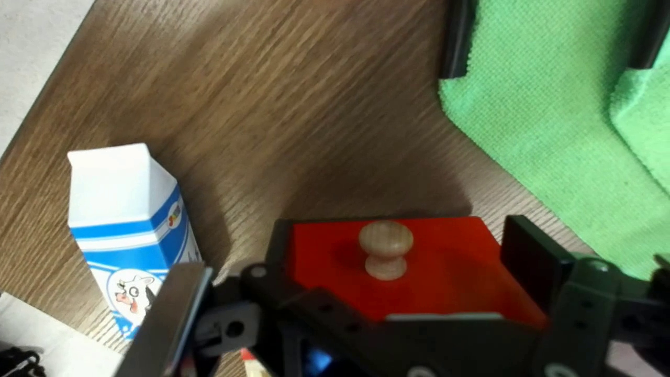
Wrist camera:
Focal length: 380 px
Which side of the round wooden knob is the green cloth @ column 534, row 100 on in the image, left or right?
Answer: right
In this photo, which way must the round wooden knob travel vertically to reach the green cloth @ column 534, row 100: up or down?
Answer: up
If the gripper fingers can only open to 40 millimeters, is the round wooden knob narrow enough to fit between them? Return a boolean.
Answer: true
